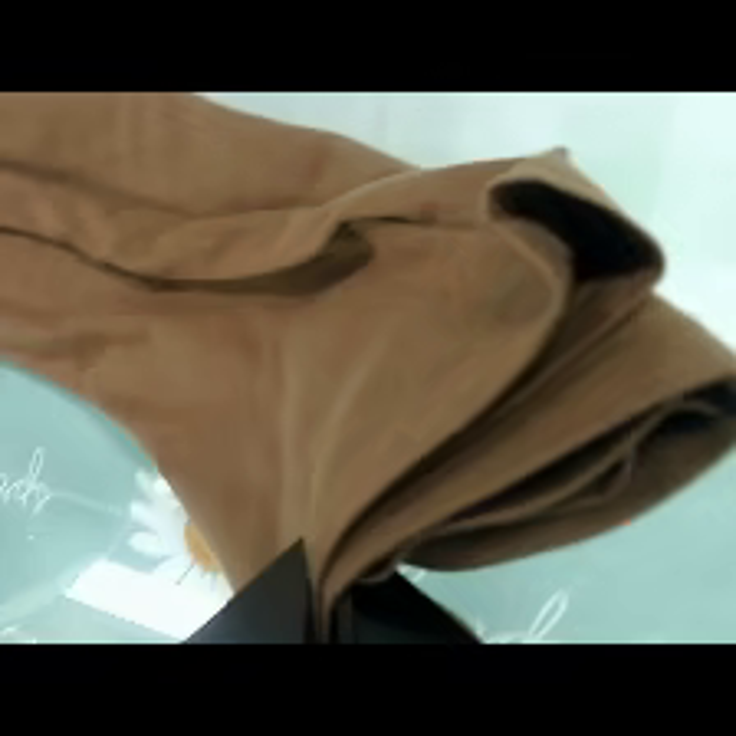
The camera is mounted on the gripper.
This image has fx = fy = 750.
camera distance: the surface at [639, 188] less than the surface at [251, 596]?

No

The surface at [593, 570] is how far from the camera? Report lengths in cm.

Around 33.1 centimetres

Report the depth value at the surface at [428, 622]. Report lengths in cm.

Around 14.0 centimetres

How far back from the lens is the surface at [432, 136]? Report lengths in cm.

Around 31.8 centimetres

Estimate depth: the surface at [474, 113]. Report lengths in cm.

Around 30.9 centimetres

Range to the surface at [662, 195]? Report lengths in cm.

Around 28.3 centimetres

